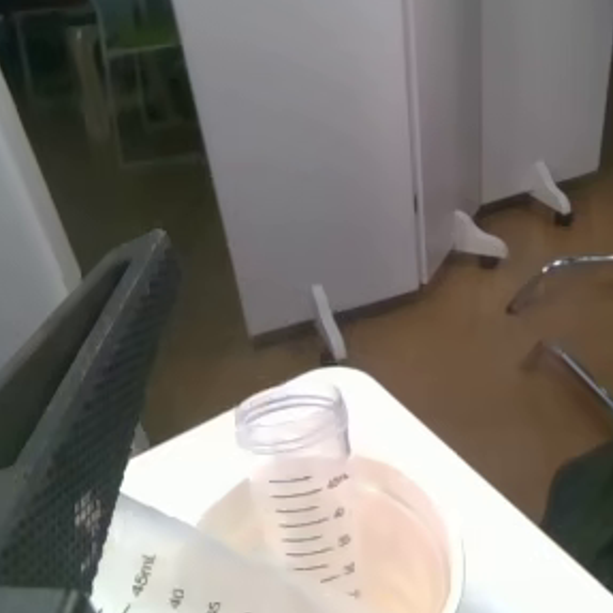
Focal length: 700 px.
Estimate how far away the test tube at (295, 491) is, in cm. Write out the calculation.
Real size ≈ 2.7 cm
Edges: (253, 495), (351, 487)
Apparent size = √((351 − 253)² + (495 − 487)²) = 98 px
Depth = focal length × real size ÷ apparent size = 700 × 2.7 ÷ 98 = 19.3 cm
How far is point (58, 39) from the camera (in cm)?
332.9
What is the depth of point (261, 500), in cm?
19.2
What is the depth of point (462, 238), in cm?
165.1
